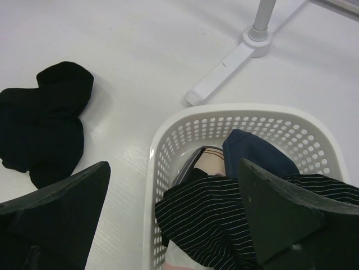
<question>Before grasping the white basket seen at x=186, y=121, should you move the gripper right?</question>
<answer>yes</answer>
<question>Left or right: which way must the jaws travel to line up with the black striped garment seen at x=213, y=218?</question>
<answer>right</answer>
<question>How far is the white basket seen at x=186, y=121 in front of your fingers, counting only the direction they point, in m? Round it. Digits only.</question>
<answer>0.13</answer>
